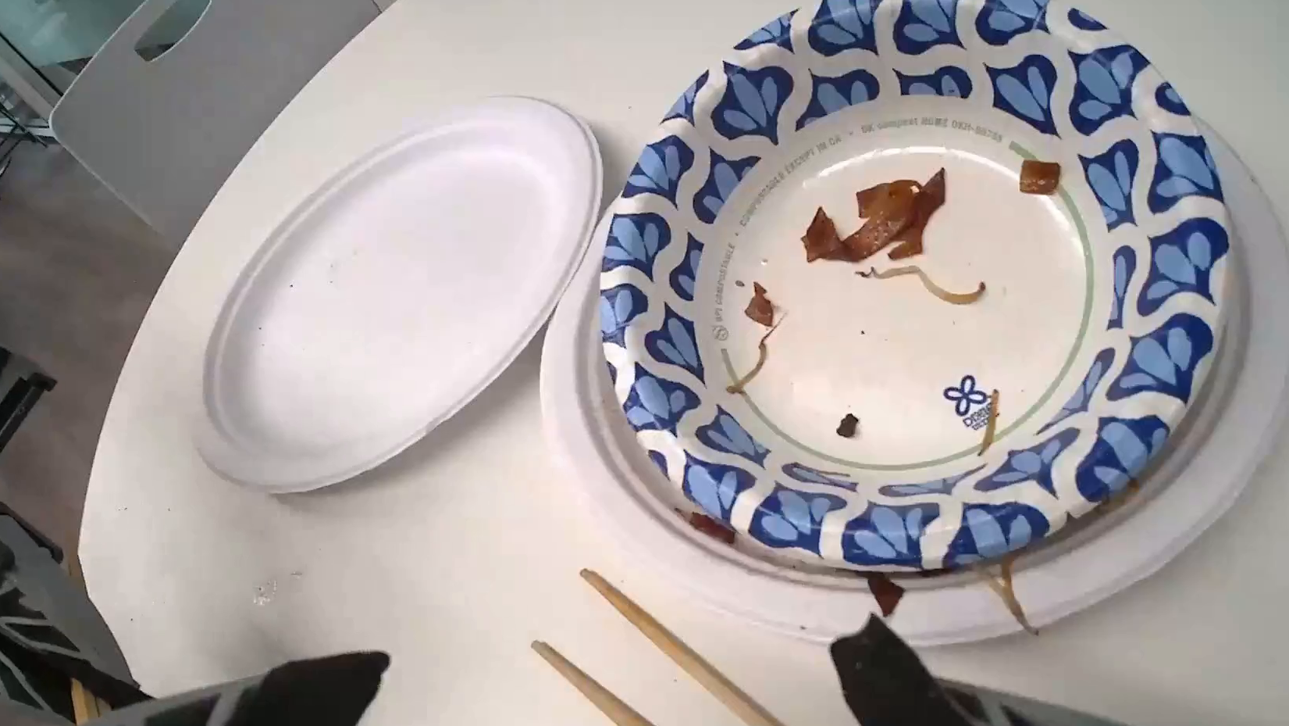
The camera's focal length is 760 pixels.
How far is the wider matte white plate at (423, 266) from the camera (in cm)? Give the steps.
True span ~ 25.2 cm
Edges: (200, 449), (592, 137)
Span in pixels = sqrt((592 - 200)**2 + (449 - 137)**2) = 501 px
Distance from the camera = focal length * true span / span in pixels = 760 * 25.2 / 501 = 38.2 cm
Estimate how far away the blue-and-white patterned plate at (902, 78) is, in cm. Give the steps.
True span ~ 17.7 cm
Edges: (601, 273), (1224, 273)
Span in pixels = 1224 - 601 = 623 px
Distance from the camera = focal length * true span / span in pixels = 760 * 17.7 / 623 = 21.6 cm
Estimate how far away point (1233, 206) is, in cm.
21.4
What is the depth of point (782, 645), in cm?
23.0
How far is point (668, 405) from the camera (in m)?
0.238
